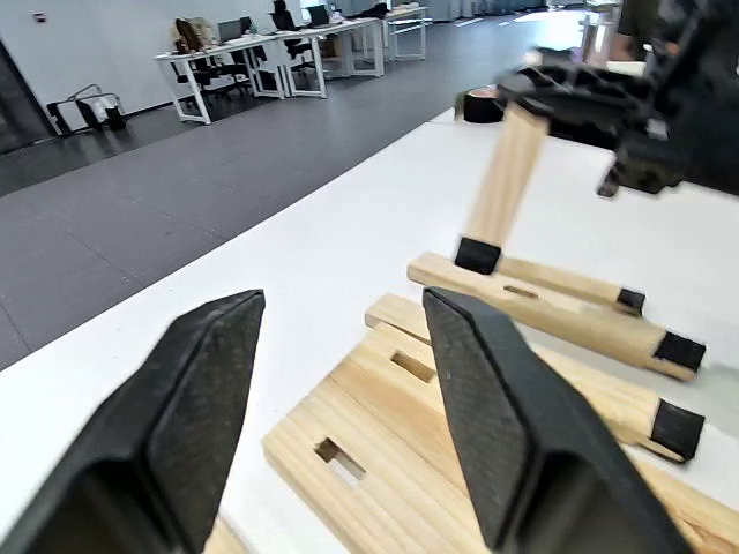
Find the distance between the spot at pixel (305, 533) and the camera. 212 millimetres
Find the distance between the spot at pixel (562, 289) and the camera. 336 millimetres
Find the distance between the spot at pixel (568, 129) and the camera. 211 millimetres
